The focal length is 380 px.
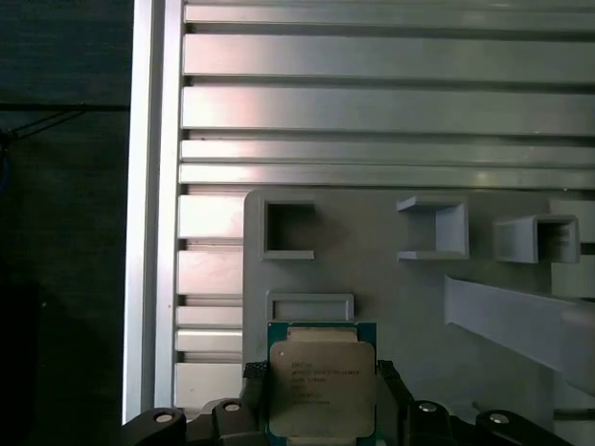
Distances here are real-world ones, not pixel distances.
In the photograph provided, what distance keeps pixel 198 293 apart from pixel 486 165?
22.8 cm

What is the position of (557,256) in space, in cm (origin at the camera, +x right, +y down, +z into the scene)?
(16.6, 2.1, 24.0)

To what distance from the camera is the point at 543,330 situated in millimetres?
162

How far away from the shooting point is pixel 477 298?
8.77 inches

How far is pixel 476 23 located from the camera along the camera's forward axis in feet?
0.929

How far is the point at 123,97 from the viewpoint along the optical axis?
3.732 ft

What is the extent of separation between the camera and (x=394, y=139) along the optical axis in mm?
278

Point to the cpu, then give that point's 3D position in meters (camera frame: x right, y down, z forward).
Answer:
(322,383), at (0.010, 0.064, 0.150)

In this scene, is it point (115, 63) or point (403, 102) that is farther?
point (115, 63)

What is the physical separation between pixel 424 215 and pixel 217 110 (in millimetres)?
167

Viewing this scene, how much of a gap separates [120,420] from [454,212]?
46.60 inches

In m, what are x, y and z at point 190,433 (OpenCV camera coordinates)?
(-0.030, 0.059, 0.104)

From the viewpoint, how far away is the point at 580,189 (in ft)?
0.909

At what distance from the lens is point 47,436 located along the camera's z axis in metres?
1.069

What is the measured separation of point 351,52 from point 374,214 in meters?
0.122

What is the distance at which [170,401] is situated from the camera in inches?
10.44

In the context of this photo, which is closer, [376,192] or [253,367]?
[253,367]

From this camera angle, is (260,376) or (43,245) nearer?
(260,376)
